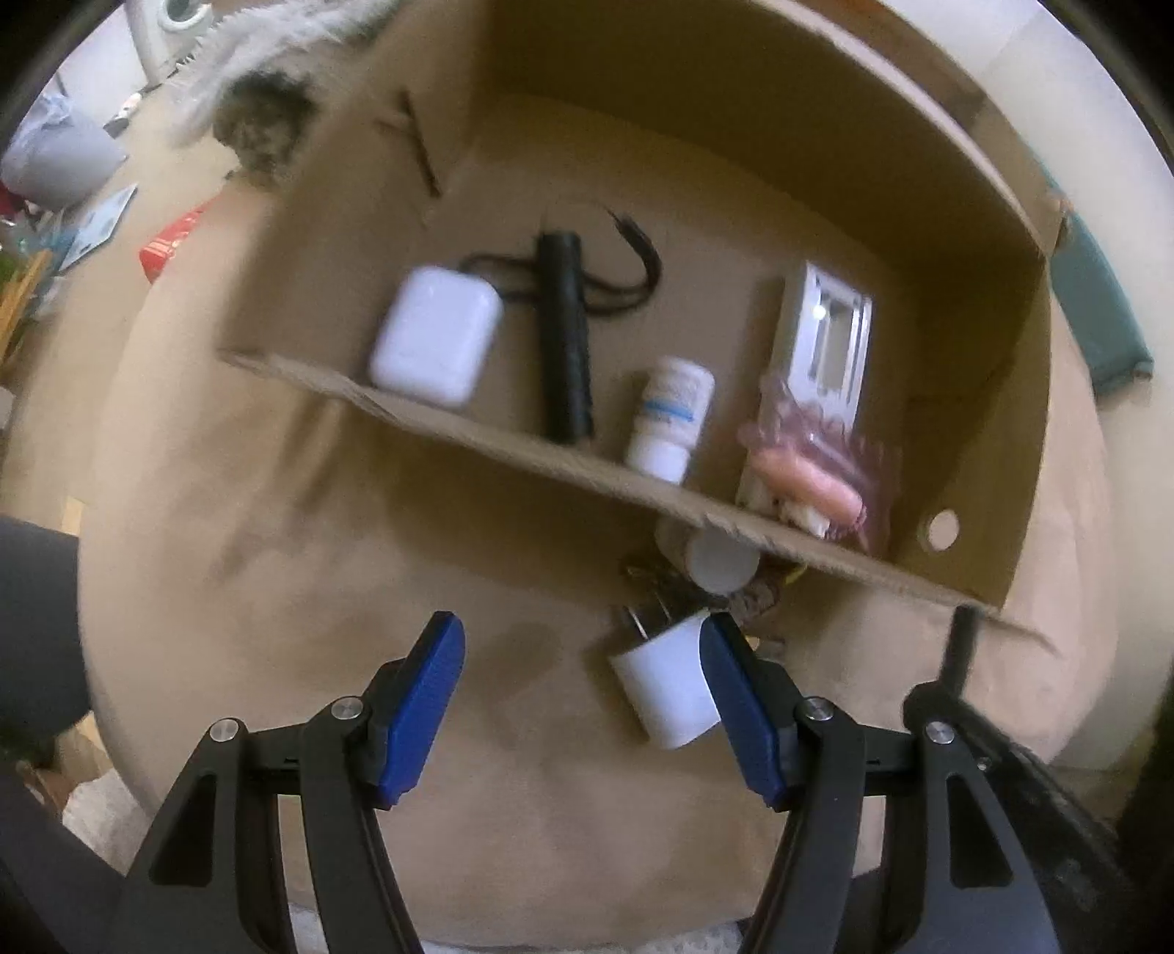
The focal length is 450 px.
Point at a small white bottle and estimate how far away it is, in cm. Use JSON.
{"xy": [668, 417], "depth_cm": 16.8}
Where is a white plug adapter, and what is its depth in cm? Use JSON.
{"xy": [664, 682], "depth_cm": 14.8}
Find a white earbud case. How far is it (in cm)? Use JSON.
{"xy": [435, 335], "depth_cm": 15.5}
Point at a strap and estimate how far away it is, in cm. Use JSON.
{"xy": [649, 264], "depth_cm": 18.0}
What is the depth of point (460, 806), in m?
0.14
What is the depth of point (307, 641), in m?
0.14
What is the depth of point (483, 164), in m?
0.16
